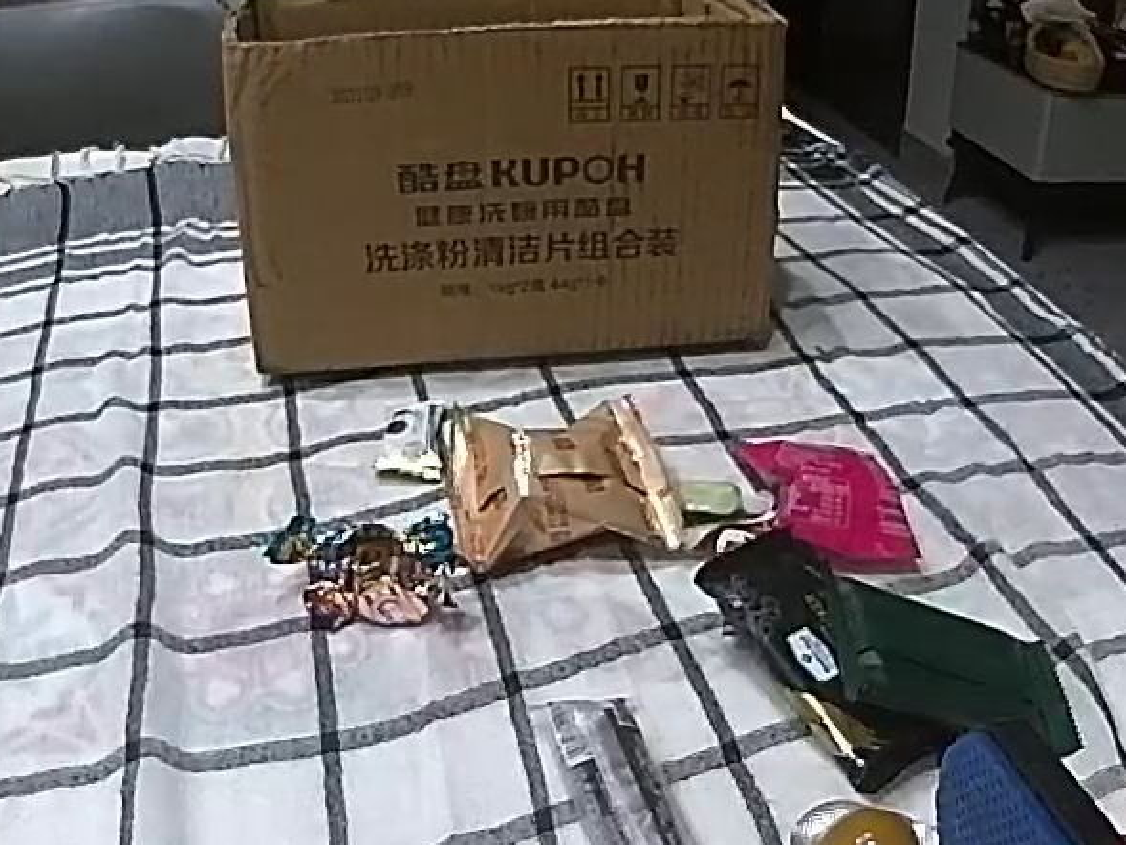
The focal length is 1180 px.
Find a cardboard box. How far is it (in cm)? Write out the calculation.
Position in the image: (515, 167)
Endpoints: (237, 182), (776, 154)
Size in the image = √((776 - 237)² + (182 - 154)²) = 540 px
Actual size ≈ 22.7 cm
Distance = focal length · actual size / size in the image = 1180 · 22.7 / 540 = 49.6 cm
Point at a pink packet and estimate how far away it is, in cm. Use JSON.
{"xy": [832, 496], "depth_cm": 39.5}
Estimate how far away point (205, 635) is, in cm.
37.9
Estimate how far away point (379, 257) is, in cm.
49.3
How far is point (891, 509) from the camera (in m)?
0.397
